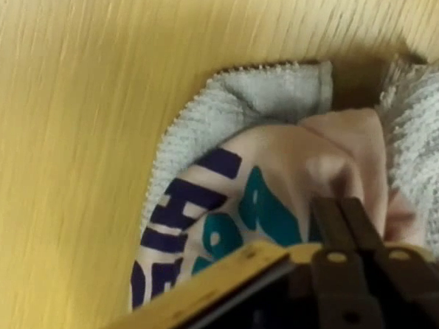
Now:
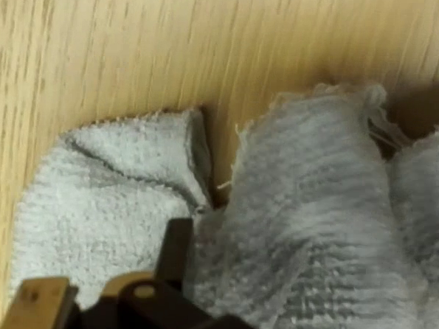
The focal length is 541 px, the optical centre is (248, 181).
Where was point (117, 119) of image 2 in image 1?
[260, 68]
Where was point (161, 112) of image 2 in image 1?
[299, 64]
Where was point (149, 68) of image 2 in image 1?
[288, 27]
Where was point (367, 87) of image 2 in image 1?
out of view
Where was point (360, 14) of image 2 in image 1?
out of view
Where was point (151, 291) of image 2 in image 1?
on the gripper
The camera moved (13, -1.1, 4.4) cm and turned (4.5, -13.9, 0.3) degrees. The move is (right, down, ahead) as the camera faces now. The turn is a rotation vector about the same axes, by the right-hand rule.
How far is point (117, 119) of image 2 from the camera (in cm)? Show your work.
In image 1: (260, 68)
Lens distortion: small
With the camera's turn undone = (260, 68) rotated by (-4.5, 13.9, -0.3) degrees = (393, 108)
Disparity in x = 393 - 117 = 276 px
Pixels from centre = 393 - 248 = 145 px
Depth = (focal length * move right - pixels from centre * move ahead) / disparity = (541 * 13 - 145 * 4.4) / 276 = (7033 - 638) / 276 = 6395 / 276 = 23.2 cm
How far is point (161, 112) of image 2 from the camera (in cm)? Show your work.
In image 1: (299, 64)
Lens distortion: small
With the camera's turn undone = (299, 64) rotated by (-4.5, 13.9, -0.3) degrees = (435, 102)
Disparity in x = 435 - 161 = 274 px
Pixels from centre = 435 - 248 = 187 px
Depth = (focal length * move right - pixels from centre * move ahead) / disparity = (541 * 13 - 187 * 4.4) / 274 = (7033 - 822.8) / 274 = 6210.2 / 274 = 22.7 cm
